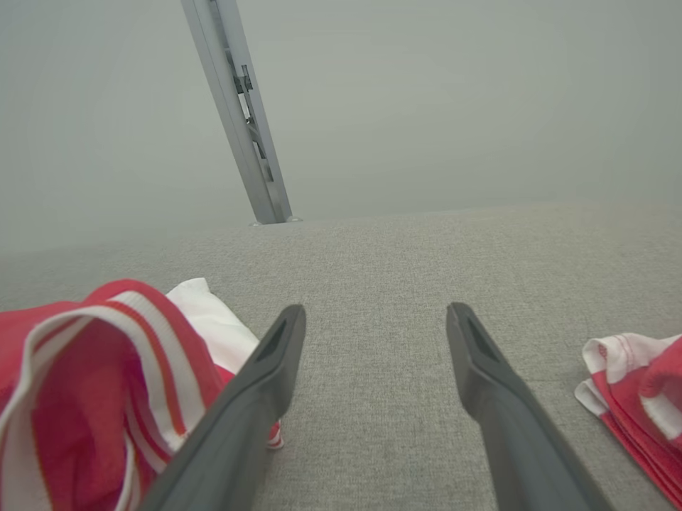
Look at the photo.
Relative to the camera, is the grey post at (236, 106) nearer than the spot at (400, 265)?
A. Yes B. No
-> B
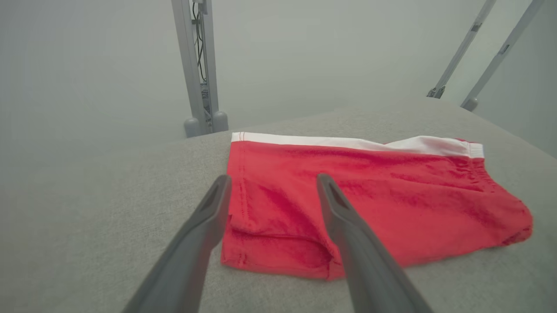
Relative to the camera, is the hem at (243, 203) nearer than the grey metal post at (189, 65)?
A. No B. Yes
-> B
